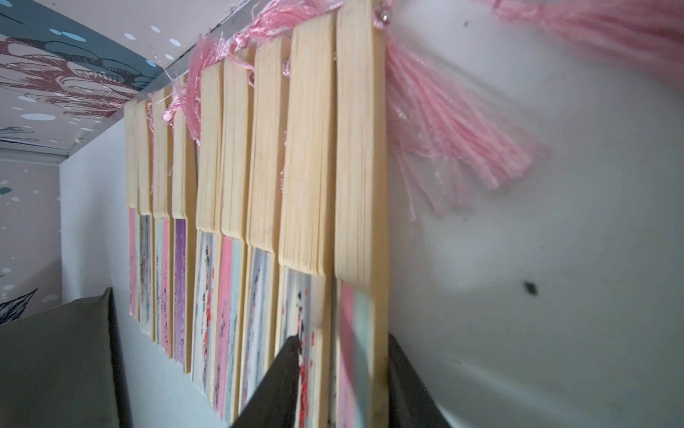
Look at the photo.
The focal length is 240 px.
The end fan located at x=361, y=166 — depth in centimetres? No need to be exact.
9 centimeters.

what in-plane offset gets the end effector aligned with the end fan located at x=361, y=166 in the wrist cam view
Measure in centimetres. No need to be exact.
Right: 1 centimeter, up: 6 centimeters.

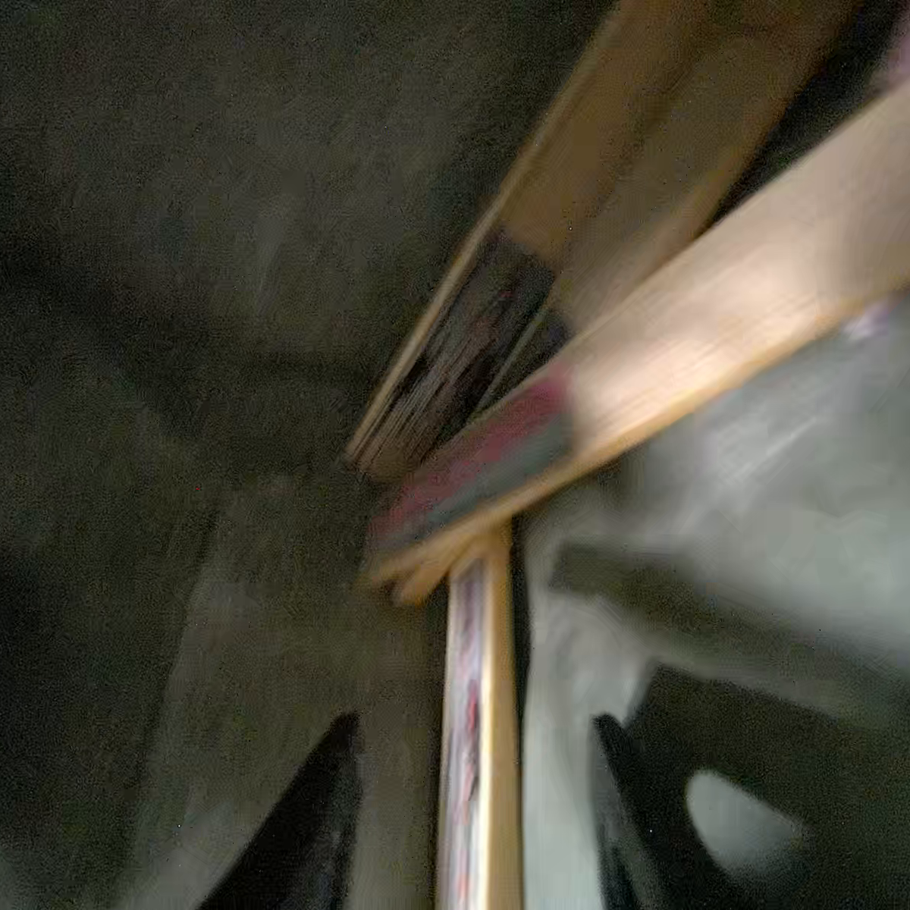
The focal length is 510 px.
The folding fan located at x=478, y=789 — depth in centimetres? No need to be exact.
13 centimeters.

what in-plane offset gets the end effector aligned with the folding fan in the wrist cam view
Measure in centimetres. No need to be exact.
Right: 0 centimeters, down: 5 centimeters.

